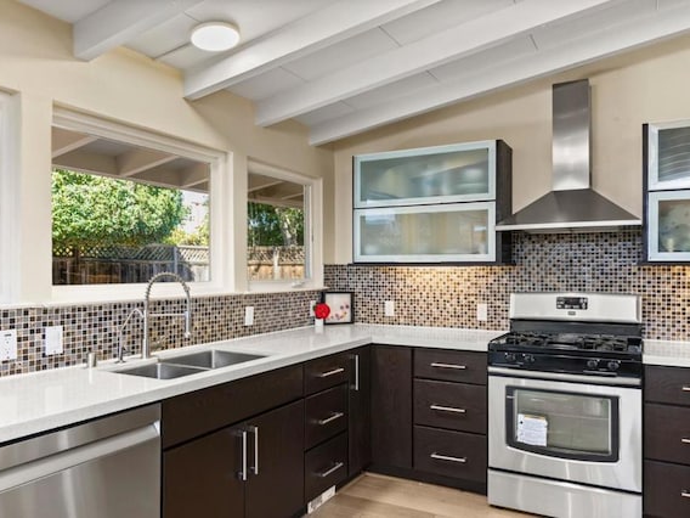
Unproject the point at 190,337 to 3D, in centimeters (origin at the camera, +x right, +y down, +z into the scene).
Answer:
(-82, 41, 284)

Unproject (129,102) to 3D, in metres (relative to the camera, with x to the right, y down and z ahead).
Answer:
(-1.02, -0.74, 2.55)

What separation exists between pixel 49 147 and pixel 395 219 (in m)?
2.13

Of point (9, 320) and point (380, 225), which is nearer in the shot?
point (9, 320)

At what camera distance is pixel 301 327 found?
3.77 m

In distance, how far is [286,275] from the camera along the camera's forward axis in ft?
12.5

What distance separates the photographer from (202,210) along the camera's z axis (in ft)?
10.3

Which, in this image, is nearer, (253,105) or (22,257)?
(22,257)

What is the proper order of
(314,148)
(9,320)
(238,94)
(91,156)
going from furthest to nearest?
(314,148)
(238,94)
(91,156)
(9,320)

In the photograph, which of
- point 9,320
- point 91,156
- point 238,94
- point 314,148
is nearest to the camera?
point 9,320

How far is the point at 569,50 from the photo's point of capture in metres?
3.01

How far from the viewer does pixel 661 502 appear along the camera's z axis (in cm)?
261

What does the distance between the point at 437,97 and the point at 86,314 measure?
2.39 m

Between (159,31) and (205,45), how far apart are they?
20 cm

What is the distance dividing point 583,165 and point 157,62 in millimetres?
2460

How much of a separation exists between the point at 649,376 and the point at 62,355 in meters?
2.72

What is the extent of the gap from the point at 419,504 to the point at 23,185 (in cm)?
253

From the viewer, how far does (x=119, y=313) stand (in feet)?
8.16

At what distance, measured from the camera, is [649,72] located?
10.4 ft

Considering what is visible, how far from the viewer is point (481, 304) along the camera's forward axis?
3623mm

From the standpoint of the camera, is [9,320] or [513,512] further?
[513,512]

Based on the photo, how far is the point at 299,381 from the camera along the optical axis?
2670mm

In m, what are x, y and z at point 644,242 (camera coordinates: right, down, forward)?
(1.63, -0.09, 2.90)
